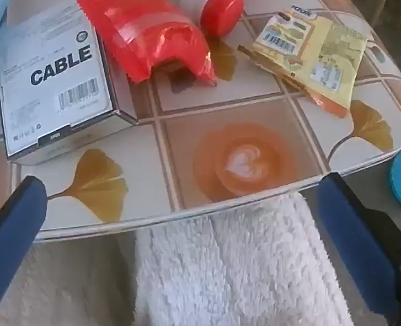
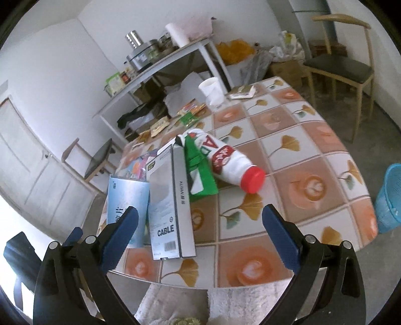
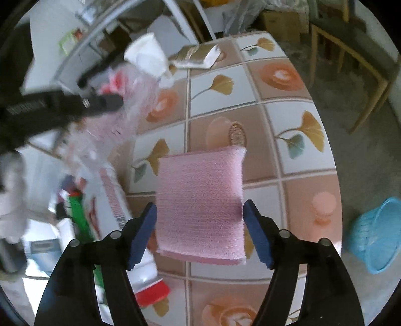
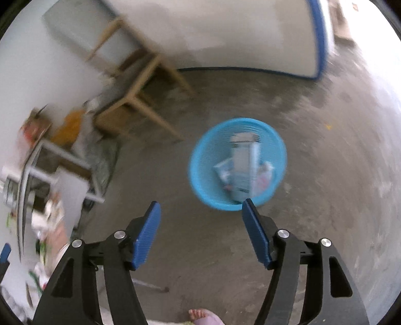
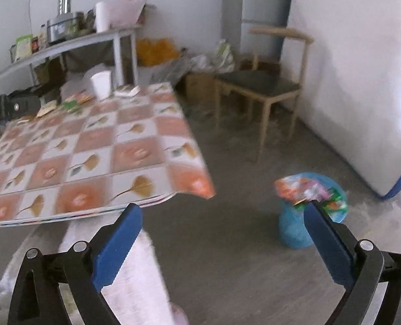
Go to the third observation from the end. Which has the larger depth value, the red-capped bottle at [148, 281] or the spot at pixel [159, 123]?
The spot at pixel [159, 123].
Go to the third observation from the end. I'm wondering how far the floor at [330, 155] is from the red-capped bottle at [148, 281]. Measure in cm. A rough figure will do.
The distance is about 24 cm.
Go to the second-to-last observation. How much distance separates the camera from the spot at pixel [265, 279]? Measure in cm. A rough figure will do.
Close to 38 cm.
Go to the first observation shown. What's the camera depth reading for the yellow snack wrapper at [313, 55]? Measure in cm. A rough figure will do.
25 cm or so.
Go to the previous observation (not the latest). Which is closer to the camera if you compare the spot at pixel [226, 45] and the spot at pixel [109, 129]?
I'd say the spot at pixel [226, 45].
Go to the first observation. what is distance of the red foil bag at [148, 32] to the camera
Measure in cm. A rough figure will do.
About 17 cm.
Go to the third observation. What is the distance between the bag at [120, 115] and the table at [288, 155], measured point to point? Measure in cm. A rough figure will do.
My estimate is 17 cm.
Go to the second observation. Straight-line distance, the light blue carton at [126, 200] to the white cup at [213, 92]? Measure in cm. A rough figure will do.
They're about 42 cm apart.
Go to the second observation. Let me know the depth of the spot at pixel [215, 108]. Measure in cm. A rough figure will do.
The spot at pixel [215, 108] sits about 50 cm away.
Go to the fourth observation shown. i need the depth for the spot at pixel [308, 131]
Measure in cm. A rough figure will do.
About 51 cm from the camera.
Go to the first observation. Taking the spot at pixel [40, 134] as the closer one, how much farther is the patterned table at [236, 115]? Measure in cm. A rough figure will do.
Depth difference is 6 cm.
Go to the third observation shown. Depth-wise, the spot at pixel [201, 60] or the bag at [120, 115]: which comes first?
The closer one is the bag at [120, 115].
